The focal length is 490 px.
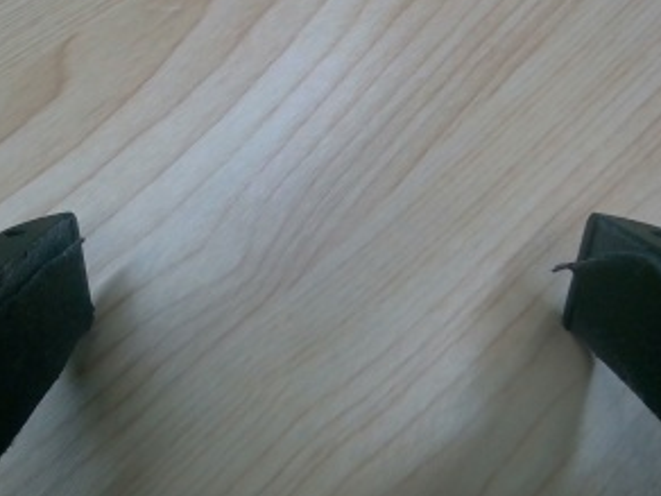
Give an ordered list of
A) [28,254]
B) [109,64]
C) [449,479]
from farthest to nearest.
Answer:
1. [109,64]
2. [449,479]
3. [28,254]

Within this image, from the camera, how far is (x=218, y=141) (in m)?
0.112

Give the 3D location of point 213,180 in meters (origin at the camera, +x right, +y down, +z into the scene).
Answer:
(-0.026, -0.015, 0.108)

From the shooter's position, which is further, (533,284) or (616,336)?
(533,284)

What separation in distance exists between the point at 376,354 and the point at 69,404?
2.31 inches

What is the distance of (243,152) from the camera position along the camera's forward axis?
111 millimetres

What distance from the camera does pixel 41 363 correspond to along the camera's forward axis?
2.69 inches

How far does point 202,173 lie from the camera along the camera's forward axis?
0.109 m

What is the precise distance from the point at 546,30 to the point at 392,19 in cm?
4.1

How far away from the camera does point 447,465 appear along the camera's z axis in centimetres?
9.0

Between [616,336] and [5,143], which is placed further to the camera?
[5,143]

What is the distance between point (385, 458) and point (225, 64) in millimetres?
97

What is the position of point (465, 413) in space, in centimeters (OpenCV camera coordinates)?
(2.5, 3.1, 9.4)

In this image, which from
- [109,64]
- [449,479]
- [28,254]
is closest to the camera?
[28,254]

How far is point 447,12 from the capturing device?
134 mm

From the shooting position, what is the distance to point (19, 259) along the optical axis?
0.065 m

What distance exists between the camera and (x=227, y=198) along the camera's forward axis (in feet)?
0.350

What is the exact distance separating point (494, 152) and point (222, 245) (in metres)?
0.066

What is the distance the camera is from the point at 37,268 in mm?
69

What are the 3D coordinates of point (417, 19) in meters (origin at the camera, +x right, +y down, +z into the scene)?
(0.023, -0.061, 0.132)

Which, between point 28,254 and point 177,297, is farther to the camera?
point 177,297

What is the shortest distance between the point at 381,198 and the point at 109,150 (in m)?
0.063

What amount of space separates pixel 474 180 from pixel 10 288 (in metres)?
0.093
